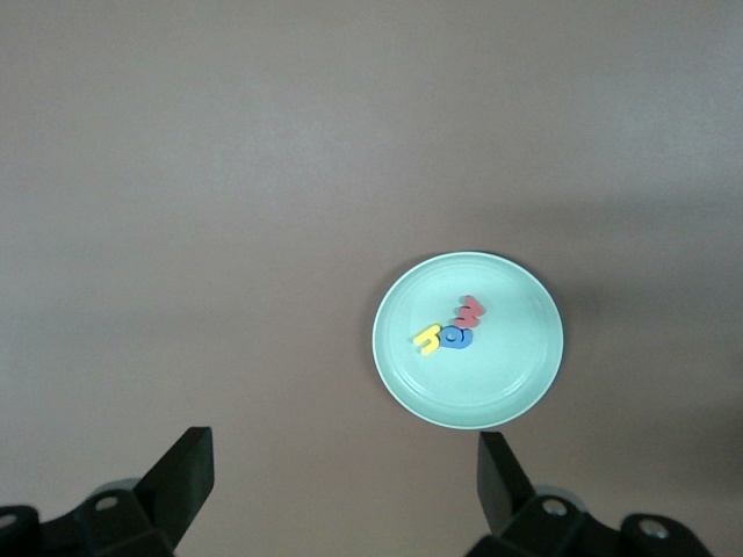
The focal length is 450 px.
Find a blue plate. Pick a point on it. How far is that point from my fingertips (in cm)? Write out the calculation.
Where the fingertips would meet: at (346, 453), depth ≈ 16.4 cm
Blue plate: at (481, 383), depth ≈ 50.5 cm
Ahead = object depth - fingertip depth = 50.5 - 16.4 = 34.1 cm
Right of the fingertips ≈ 12.9 cm
Down from the fingertips ≈ 5.0 cm
Distance = √(ahead² + right² + down²) = √(34.1² + 12.9² + 5.0²) = 36.8 cm
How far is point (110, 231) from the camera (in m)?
0.523
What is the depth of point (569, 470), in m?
0.521
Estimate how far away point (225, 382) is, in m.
0.550
